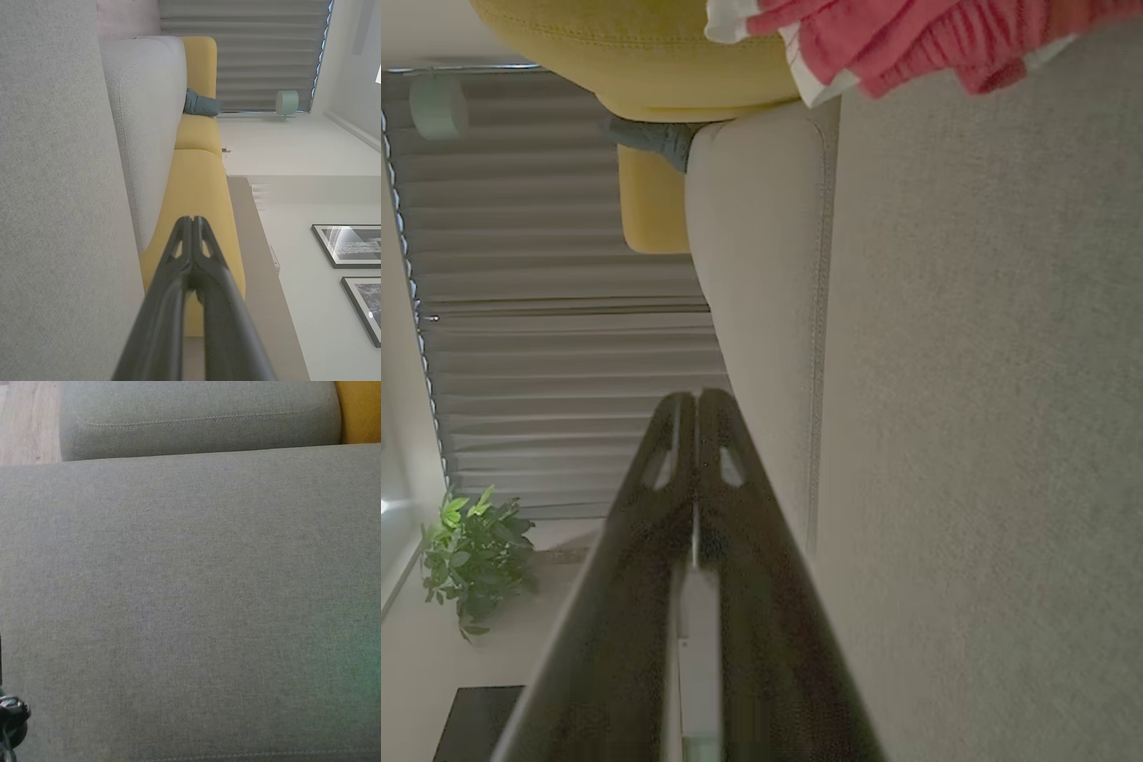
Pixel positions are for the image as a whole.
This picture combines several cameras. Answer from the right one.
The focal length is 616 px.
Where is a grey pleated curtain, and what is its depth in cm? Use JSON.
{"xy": [539, 299], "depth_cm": 399.5}
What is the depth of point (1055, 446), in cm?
17.7
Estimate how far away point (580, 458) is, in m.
4.378
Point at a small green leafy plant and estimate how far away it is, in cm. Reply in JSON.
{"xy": [478, 555], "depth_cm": 358.0}
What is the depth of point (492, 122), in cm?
362.0
